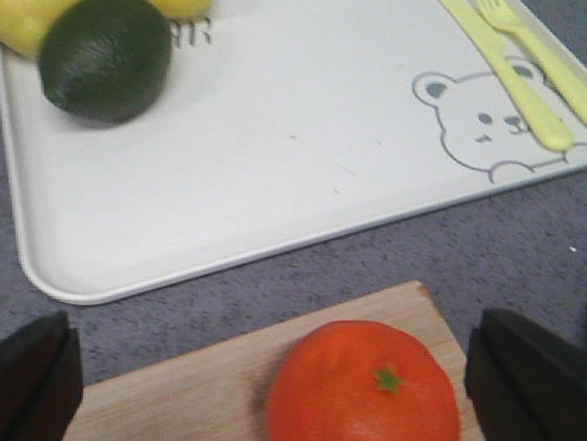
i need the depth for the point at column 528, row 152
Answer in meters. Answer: Around 0.376 meters.
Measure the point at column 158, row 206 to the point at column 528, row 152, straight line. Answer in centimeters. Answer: Around 23.3 centimeters.
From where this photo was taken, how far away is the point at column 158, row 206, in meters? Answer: Around 0.319 meters.
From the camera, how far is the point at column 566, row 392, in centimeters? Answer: Around 7.8 centimeters.
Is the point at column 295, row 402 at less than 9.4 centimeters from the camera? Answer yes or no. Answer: No.
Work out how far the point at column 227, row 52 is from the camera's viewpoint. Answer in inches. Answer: Around 15.7 inches.
